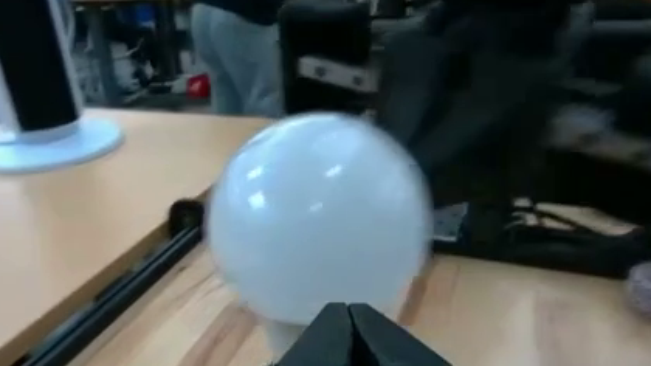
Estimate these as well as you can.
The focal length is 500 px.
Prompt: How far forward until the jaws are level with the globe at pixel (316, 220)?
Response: 0.008 metres.

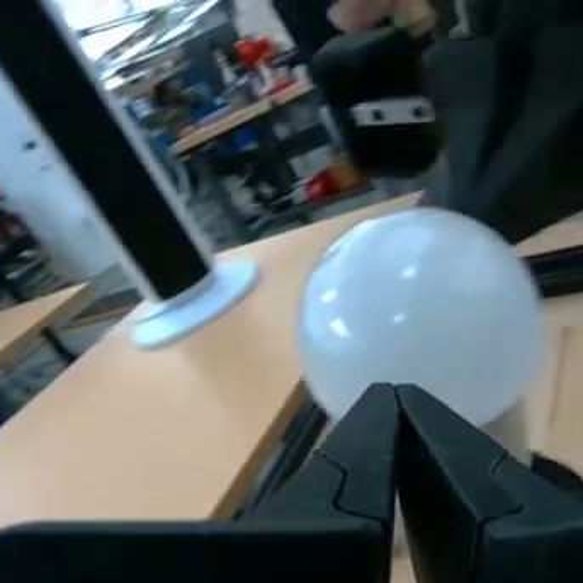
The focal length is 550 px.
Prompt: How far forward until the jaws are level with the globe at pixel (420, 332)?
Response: 0.012 metres.

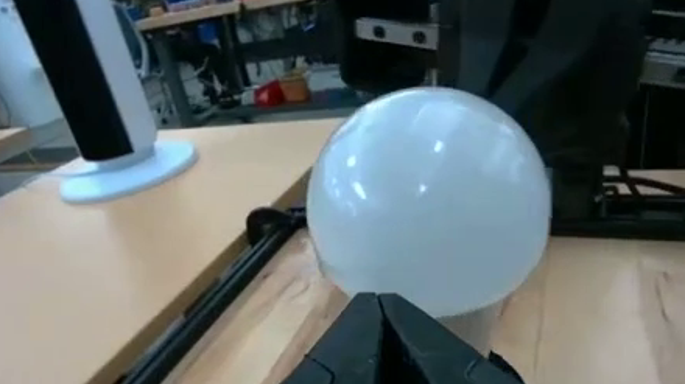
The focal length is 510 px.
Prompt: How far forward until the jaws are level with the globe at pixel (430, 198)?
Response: 0.018 metres.

